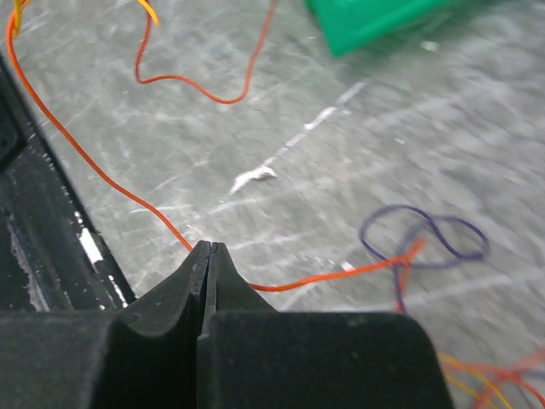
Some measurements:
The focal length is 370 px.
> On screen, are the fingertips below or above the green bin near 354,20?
below
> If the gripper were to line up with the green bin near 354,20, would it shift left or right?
right
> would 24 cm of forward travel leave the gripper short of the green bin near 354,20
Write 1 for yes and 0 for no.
0
